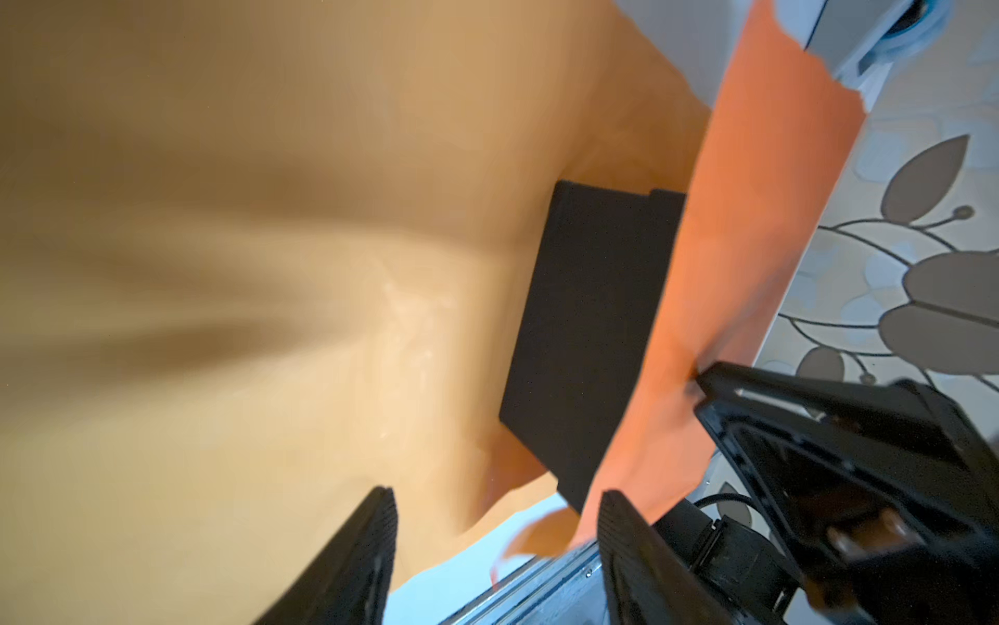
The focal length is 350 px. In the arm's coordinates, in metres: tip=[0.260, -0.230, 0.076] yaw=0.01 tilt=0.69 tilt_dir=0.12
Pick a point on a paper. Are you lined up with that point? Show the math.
Paper: pixel (271, 379)
Where the gripper would land, going straight down: (387, 388)
Error right in the picture ≈ -0.038 m
Error up in the picture ≈ 0.019 m
Picture right, in the arm's axes = (cos(yaw), sin(yaw)) = (cos(0.01), sin(0.01)) = (1.000, 0.010)
Picture up, in the arm's axes = (-sin(yaw), cos(yaw)) = (-0.010, 1.000)
Move = error right × picture right + error up × picture up = -0.038 × (1.000, 0.010) + 0.019 × (-0.010, 1.000) = (-0.038, 0.019) m
Goal = tip + move = (0.260, -0.230) + (-0.038, 0.019) = (0.222, -0.211) m
Distance to move = √((-0.038)² + 0.019²) = 0.042 m
Lined up (within 0.02 m)? 0.042 ≥ 0.02, so no
